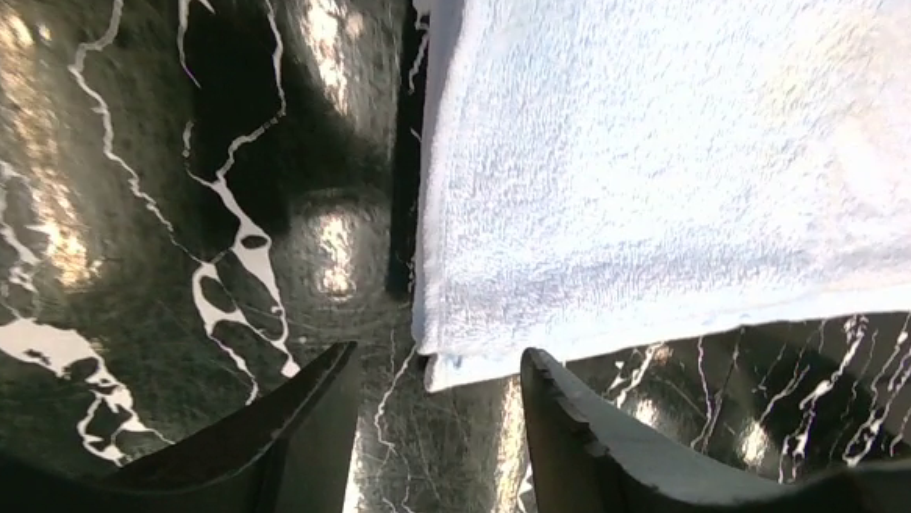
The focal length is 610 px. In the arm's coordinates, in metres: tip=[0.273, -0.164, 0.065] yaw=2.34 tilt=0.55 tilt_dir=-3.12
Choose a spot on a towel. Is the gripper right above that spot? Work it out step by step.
Towel: pixel (683, 141)
Spot straight below the gripper: (375, 270)
Offset right in the picture ≈ 0.102 m
Offset up in the picture ≈ 0.038 m
Picture right, in the arm's axes = (cos(yaw), sin(yaw)) = (cos(2.34), sin(2.34)) = (-0.696, 0.718)
Picture up, in the arm's axes = (-sin(yaw), cos(yaw)) = (-0.718, -0.696)
Move = offset right * picture right + offset up * picture up = 0.102 * (-0.696, 0.718) + 0.038 * (-0.718, -0.696) = (-0.098, 0.047) m
Target = tip + move = (0.273, -0.164) + (-0.098, 0.047) = (0.175, -0.117) m
Distance to move = sqrt((-0.098)^2 + 0.047^2) = 0.109 m
Lined up (within 0.02 m)? 0.109 >= 0.02, so no
